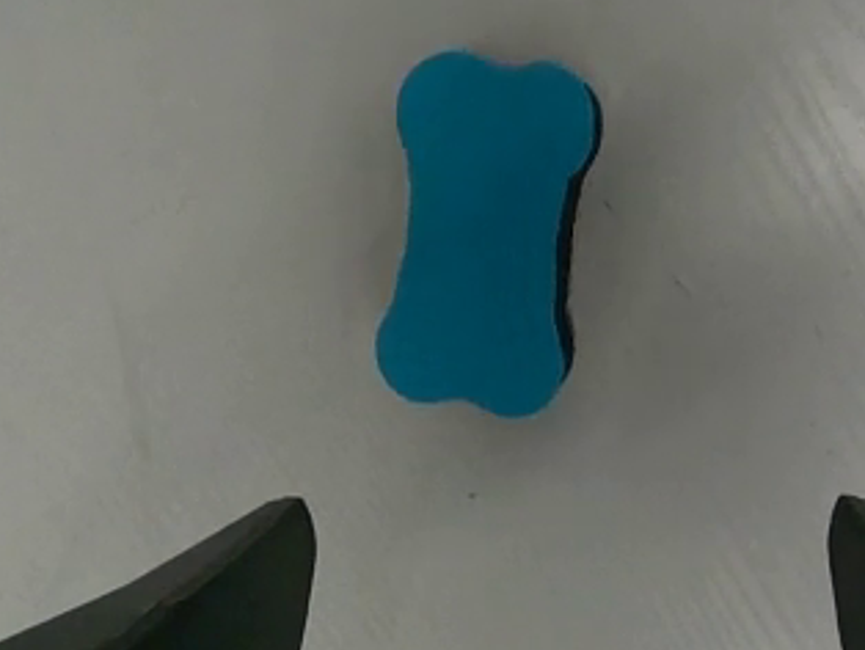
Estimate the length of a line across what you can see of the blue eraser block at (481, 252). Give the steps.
Real size ≈ 6.9 cm
Endpoints: (463, 400), (505, 66)
Size in the image = sqrt((505 - 463)^2 + (400 - 66)^2) = 337 px
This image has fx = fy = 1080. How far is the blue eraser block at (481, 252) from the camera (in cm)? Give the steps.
Depth = focal length * real size / size in the image = 1080 * 6.9 / 337 = 22.1 cm
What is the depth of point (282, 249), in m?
0.242
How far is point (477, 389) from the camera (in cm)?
22.9
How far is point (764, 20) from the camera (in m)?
0.218
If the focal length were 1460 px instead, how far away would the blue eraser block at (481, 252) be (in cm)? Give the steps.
Depth = focal length * real size / size in the image = 1460 * 6.9 / 337 = 29.9 cm
